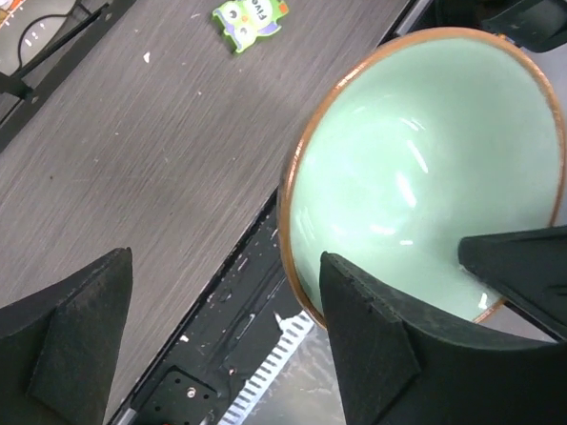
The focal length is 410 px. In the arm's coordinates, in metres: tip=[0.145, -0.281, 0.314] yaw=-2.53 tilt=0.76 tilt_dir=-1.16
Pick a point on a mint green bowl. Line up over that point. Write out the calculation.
Mint green bowl: at (426, 160)
Where the gripper would land: (178, 185)
Gap right in the image ≈ 0.091 m
Gap up in the image ≈ 0.033 m
Image right, in the arm's axes = (cos(yaw), sin(yaw)) = (cos(-2.53), sin(-2.53)) = (-0.819, -0.574)
Image up, in the arm's axes = (-sin(yaw), cos(yaw)) = (0.574, -0.819)
Move = gap right × image right + gap up × image up = 0.091 × (-0.819, -0.574) + 0.033 × (0.574, -0.819) = (-0.056, -0.079) m
Target = tip + move = (0.145, -0.281) + (-0.056, -0.079) = (0.089, -0.360) m
Length of the move = √((-0.056)² + (-0.079)²) = 0.097 m
Lined up before moving (within 0.02 m)? 0.097 ≥ 0.02, so no
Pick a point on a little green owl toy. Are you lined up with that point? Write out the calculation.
Little green owl toy: at (250, 14)
Where the gripper would land: (178, 185)
Gap right in the image ≈ 0.073 m
Gap up in the image ≈ 0.171 m
Image right, in the arm's axes = (cos(yaw), sin(yaw)) = (cos(-2.53), sin(-2.53)) = (-0.819, -0.574)
Image up, in the arm's axes = (-sin(yaw), cos(yaw)) = (0.574, -0.819)
Move = gap right × image right + gap up × image up = 0.073 × (-0.819, -0.574) + 0.171 × (0.574, -0.819) = (0.038, -0.182) m
Target = tip + move = (0.145, -0.281) + (0.038, -0.182) = (0.183, -0.463) m
Length of the move = √(0.038² + (-0.182)²) = 0.186 m
Lined up (within 0.02 m)? 0.186 ≥ 0.02, so no
